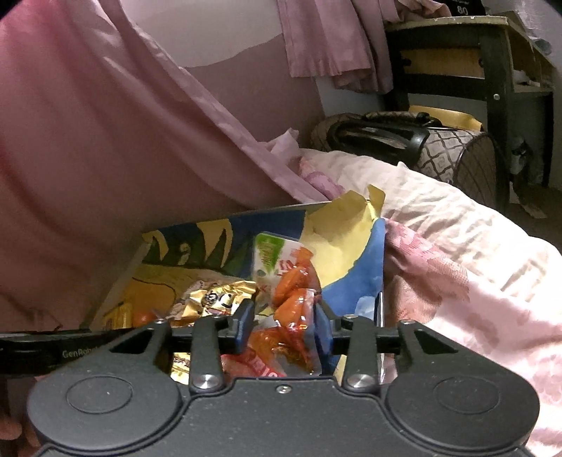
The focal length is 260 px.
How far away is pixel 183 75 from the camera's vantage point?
0.25m

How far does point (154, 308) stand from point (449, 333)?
1.050ft

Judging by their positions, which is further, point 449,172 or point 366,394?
point 449,172

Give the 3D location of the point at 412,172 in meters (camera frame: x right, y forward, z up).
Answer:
(0.141, 0.255, 0.076)

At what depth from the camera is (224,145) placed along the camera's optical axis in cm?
29.1

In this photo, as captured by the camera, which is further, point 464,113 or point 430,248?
point 464,113

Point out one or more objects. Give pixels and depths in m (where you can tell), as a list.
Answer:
- gold packet (214, 297): 0.212 m
- pink floral bedspread (474, 281): 0.157 m
- patterned bag (438, 150): 0.286 m
- duffel bag (484, 168): 0.295 m
- red sausage bag (295, 299)
- dark table (456, 52): 0.349 m

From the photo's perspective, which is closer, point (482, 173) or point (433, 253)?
point (433, 253)

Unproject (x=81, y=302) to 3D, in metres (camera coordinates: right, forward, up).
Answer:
(-0.354, 0.351, -0.105)

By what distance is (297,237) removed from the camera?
295 mm

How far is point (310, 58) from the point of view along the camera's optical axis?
462mm

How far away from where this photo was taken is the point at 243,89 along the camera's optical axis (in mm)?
460

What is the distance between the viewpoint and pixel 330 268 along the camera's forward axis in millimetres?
253

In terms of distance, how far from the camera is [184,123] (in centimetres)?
27.1

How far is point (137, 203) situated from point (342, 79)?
1.613 feet

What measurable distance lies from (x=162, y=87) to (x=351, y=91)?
483mm

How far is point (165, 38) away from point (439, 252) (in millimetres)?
549

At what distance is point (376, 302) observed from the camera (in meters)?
0.18
